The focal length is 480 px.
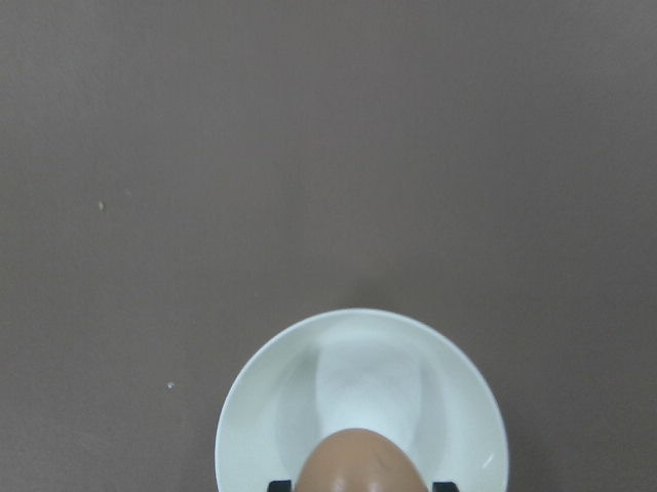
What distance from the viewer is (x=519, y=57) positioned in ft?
0.893

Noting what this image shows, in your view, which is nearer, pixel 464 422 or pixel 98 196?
pixel 464 422

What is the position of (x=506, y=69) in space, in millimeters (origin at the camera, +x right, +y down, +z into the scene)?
(101, -102, 272)

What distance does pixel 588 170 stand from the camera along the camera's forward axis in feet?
0.860

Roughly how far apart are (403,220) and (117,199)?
0.163 meters

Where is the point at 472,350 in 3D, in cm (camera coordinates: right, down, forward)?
(7.6, 5.4, 25.3)

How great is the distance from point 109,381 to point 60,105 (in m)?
0.164

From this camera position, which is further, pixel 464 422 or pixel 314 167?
pixel 314 167

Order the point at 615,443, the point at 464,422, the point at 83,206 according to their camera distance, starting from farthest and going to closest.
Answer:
the point at 83,206, the point at 615,443, the point at 464,422

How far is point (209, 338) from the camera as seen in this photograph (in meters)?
0.260

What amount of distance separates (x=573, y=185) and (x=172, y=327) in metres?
0.233

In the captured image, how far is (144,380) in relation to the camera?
259 mm

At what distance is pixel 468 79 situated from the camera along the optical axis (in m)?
0.272

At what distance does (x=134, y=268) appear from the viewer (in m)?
0.267

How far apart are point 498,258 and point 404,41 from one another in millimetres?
135

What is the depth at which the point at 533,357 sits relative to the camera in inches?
9.87

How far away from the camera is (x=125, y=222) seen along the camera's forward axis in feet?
0.886

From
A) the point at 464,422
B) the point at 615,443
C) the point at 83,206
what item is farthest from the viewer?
the point at 83,206

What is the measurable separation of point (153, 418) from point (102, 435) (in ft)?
0.096

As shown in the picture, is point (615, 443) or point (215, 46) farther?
point (215, 46)

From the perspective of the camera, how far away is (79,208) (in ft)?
0.894

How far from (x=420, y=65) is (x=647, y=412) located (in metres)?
0.223

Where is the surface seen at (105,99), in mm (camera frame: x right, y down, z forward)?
(-131, -88, 280)
